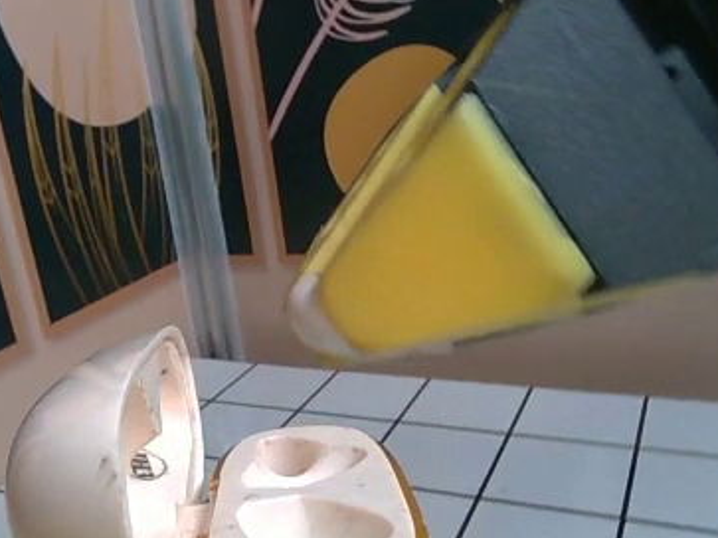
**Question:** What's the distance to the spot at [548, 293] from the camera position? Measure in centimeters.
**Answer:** The depth is 11.7 cm.

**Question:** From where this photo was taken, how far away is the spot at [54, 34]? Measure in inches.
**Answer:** It's about 28.4 in away.

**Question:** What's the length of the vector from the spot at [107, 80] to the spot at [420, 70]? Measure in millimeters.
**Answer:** Best guess: 310 mm.

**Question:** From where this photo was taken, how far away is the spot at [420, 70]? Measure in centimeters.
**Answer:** 76.8 cm.

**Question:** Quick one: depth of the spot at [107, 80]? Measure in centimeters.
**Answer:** About 78.5 cm.

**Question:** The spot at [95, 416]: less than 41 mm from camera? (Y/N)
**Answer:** N.

